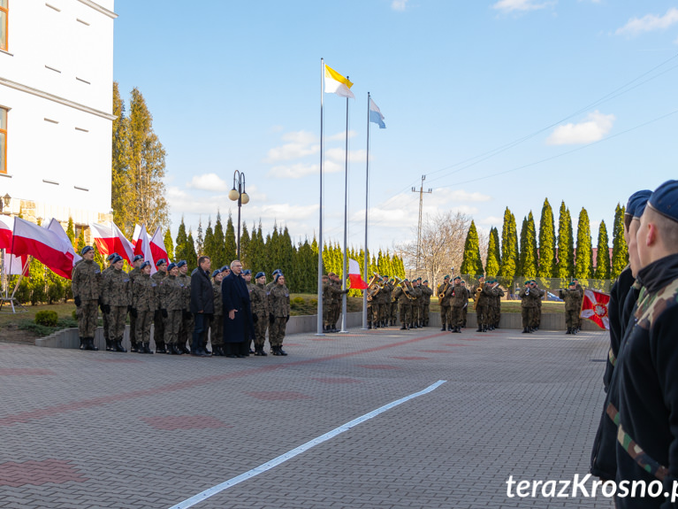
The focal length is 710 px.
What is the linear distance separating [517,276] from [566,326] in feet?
107

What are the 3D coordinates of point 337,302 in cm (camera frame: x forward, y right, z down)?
(2724, -7, 184)

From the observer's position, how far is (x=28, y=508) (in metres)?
5.03

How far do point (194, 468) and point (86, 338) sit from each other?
33.7 ft

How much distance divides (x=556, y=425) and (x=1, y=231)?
14755 mm

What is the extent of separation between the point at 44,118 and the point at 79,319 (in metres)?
13.4

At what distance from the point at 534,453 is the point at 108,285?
10933 mm

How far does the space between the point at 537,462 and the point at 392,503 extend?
196cm

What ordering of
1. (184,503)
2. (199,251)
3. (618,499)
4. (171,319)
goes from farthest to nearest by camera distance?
(199,251), (171,319), (184,503), (618,499)

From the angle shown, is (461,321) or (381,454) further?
(461,321)

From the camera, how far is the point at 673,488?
2.34 m

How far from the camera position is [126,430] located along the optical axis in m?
7.72

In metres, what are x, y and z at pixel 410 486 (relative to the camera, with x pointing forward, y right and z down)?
(5.86, 0.59, 1.92)

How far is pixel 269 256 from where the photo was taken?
1996 inches

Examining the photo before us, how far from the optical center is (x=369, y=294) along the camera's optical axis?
3064 centimetres

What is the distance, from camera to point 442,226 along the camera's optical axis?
77743mm

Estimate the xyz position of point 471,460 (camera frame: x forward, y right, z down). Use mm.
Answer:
(6773, 1265, 1966)

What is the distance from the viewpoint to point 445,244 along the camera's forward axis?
76936mm

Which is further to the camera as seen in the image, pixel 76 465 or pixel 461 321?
pixel 461 321

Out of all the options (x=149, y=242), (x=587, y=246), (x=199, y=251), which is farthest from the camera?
(x=587, y=246)

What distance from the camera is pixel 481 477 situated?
6.16 m

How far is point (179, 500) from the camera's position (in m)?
5.36

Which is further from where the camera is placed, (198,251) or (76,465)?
(198,251)
